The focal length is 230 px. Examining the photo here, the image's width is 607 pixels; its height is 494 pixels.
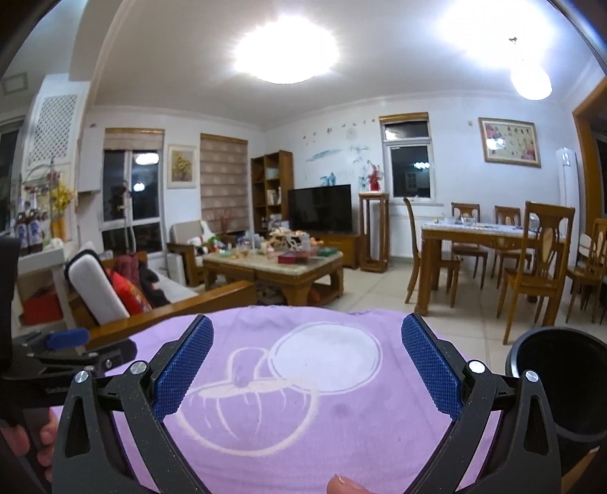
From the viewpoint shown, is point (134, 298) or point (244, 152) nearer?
point (134, 298)

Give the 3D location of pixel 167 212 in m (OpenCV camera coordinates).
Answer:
(-2.203, -0.671, 3.296)

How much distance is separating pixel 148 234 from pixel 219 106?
2.469 metres

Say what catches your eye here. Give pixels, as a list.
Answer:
- black trash bin (558, 380)

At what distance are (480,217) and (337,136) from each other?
275.8 cm

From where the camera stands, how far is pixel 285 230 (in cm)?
266.5

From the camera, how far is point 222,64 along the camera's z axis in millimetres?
2108

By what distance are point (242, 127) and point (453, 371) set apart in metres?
5.161

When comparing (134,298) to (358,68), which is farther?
(358,68)

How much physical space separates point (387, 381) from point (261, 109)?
4.539 meters

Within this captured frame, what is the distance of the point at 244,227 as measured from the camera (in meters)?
4.584

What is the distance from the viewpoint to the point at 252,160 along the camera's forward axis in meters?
4.570

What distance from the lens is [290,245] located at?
2415 millimetres

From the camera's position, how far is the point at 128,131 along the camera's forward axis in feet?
8.270

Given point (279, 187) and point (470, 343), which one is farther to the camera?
point (279, 187)

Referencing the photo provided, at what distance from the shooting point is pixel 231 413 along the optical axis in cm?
19.9

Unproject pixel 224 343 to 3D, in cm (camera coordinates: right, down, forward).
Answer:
(-12.1, 13.3, 32.3)

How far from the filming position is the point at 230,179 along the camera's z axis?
13.897ft
